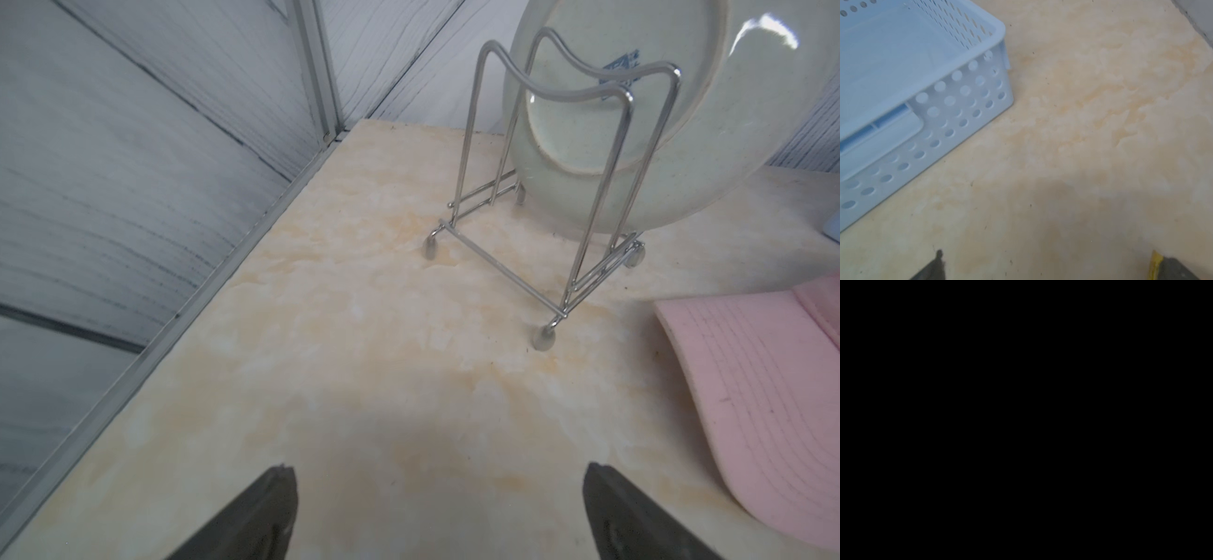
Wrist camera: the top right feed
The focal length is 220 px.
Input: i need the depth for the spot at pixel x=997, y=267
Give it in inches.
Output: About 6.4 inches.
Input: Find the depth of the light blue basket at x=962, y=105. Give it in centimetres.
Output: 18.9 centimetres.
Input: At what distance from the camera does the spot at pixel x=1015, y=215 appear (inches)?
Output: Approximately 7.0 inches.
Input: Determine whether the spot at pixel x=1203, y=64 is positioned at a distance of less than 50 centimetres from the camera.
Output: Yes.
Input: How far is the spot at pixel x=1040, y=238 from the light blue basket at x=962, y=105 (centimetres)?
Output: I'd say 11.6 centimetres.
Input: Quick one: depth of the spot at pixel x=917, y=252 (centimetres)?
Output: Close to 18.0 centimetres.
